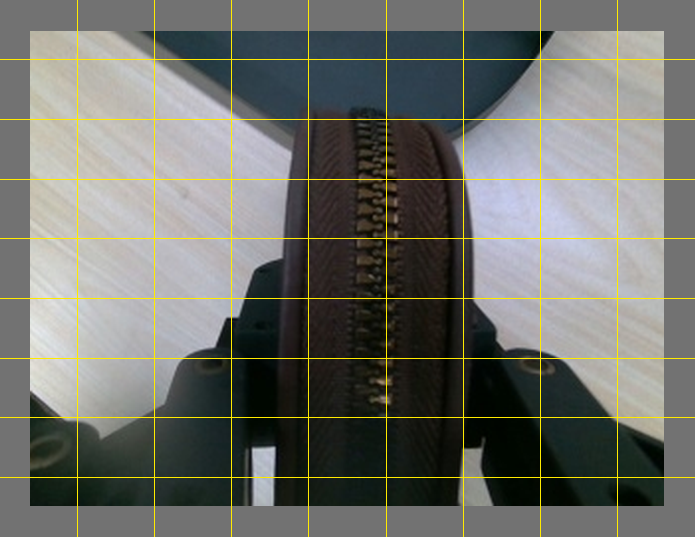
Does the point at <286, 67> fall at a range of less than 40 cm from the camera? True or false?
True.
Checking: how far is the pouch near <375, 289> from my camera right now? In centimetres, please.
6.7 cm.
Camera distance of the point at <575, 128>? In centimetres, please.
19.9 cm.
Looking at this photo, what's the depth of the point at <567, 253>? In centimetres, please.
20.3 cm.
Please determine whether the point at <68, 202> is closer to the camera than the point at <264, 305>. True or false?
False.
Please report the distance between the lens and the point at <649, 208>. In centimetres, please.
19.9 cm.
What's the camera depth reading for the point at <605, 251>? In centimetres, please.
20.2 cm.
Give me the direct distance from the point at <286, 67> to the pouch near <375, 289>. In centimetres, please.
17.9 cm.
